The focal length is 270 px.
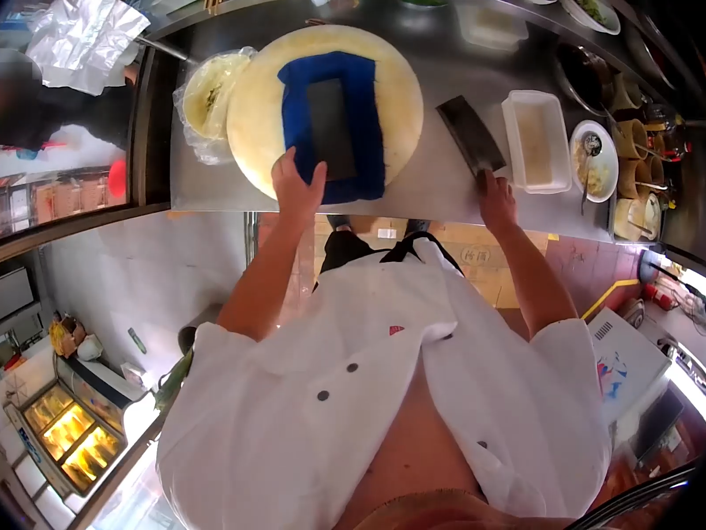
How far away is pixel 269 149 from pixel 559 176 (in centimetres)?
79.3

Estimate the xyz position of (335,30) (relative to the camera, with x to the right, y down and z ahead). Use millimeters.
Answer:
(-34, -565, 470)

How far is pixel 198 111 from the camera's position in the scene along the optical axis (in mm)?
560

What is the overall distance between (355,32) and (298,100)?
23.0 cm

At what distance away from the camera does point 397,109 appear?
1.680 feet

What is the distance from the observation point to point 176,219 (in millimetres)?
1475

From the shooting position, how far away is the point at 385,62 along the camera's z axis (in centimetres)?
47.9

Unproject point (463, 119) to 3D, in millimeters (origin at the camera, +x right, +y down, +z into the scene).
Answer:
(281, -359, 569)

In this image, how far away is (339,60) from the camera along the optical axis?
477 millimetres

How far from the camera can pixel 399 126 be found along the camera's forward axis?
528mm

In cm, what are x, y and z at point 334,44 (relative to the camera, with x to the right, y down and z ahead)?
(-3.7, -51.6, 48.0)

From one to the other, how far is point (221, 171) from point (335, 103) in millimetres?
395

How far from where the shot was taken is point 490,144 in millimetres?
573

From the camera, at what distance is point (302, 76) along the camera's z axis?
1.615ft

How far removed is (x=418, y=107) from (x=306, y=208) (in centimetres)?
33.9

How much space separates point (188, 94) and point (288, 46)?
292 millimetres

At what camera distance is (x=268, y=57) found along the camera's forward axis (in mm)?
500
